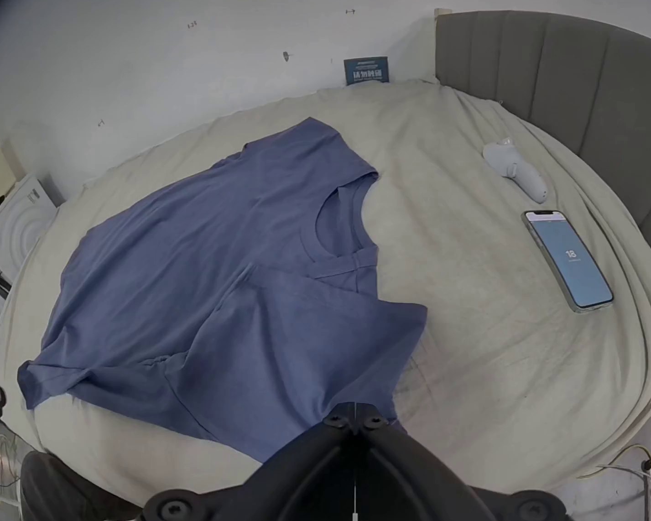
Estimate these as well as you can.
Work out how far the surface at [347, 172] is from the camera's viewpoint.
Approx. 368 mm.
Work out how far the surface at [513, 473] is from the camera's viewpoint.
Approx. 108 mm.
Work out how far the surface at [480, 264] is from the camera's viewpoint.
Approx. 226 mm.
